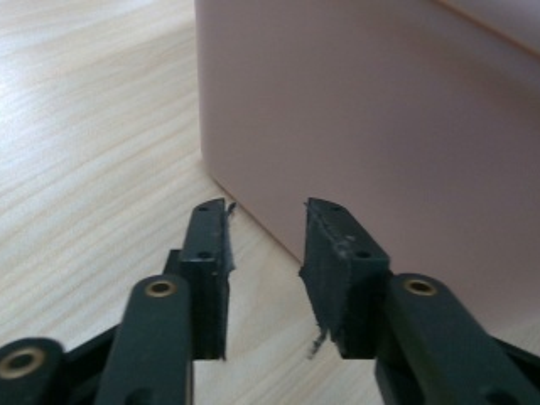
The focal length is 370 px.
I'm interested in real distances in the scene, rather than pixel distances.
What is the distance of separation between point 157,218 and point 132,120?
7.0 centimetres

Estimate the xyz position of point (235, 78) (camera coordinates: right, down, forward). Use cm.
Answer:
(-1.3, -4.7, 13.8)

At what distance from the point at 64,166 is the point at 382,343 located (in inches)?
7.07

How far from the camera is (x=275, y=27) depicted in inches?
4.46

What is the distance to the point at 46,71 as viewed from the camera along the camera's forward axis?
0.729 feet

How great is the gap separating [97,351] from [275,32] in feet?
0.329

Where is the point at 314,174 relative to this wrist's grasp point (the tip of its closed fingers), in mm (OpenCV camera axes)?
(16, -17, 15)

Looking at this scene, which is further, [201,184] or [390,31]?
[201,184]

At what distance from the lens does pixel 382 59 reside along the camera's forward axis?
9.6cm

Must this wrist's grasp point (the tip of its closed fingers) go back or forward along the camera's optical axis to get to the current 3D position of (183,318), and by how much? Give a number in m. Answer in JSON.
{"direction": "back", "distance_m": 0.052}

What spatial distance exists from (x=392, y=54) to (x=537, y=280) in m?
0.068

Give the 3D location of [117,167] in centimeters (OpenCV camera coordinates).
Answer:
(-8.3, -1.9, 19.1)

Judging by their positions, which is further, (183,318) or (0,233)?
(0,233)

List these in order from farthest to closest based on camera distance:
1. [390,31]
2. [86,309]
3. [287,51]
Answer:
[86,309]
[287,51]
[390,31]

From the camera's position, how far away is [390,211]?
4.81 inches

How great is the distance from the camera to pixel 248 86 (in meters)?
0.136

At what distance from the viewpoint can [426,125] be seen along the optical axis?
0.318ft

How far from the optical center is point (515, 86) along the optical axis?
0.077 meters

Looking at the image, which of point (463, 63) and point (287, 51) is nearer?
point (463, 63)

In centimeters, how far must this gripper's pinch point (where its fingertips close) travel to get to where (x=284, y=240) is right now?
6.4

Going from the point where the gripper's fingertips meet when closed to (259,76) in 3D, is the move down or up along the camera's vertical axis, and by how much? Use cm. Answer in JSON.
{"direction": "up", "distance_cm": 5.2}

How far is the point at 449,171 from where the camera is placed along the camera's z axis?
99 millimetres

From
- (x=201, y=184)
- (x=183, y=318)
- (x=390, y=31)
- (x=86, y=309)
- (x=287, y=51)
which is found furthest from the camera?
(x=201, y=184)

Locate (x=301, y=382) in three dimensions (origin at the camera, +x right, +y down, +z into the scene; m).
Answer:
(0.012, 0.073, 0.149)

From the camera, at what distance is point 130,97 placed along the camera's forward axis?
0.220 meters

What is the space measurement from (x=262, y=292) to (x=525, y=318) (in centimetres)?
9.5

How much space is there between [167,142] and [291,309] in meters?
0.114
